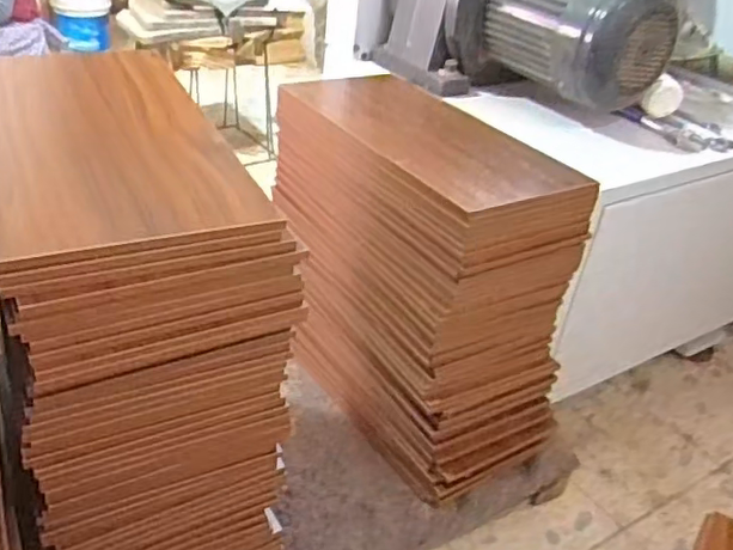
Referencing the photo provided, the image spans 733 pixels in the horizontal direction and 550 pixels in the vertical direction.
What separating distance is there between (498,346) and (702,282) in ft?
2.954

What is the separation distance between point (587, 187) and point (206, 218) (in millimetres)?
617

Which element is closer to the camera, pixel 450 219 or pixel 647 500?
pixel 450 219

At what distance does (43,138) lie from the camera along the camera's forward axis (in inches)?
26.56

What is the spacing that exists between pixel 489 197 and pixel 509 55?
1.506ft

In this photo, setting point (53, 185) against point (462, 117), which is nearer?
point (53, 185)

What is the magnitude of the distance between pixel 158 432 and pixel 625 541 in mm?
982

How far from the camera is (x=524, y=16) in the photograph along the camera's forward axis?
1190mm

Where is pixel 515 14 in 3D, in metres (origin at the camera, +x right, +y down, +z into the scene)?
(0.257, -0.449, 1.199)

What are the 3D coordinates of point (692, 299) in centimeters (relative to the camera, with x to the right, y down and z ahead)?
(78.2, 5.9, 169.5)

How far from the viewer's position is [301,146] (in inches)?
45.33

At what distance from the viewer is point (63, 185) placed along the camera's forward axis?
60.1cm

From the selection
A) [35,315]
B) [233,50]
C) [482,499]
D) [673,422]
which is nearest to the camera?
[35,315]

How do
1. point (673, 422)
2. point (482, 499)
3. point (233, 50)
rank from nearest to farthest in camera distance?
point (482, 499) < point (673, 422) < point (233, 50)

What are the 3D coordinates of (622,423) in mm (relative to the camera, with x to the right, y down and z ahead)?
(568, 331, 1561)

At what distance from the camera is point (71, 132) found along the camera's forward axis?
0.695m

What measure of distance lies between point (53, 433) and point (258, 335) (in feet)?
0.648

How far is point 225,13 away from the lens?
7.295 feet

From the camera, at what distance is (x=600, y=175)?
1.212 metres

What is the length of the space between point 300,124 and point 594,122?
0.529 meters

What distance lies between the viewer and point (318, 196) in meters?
1.143

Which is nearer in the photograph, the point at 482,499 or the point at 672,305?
the point at 482,499

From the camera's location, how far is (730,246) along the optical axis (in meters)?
1.634
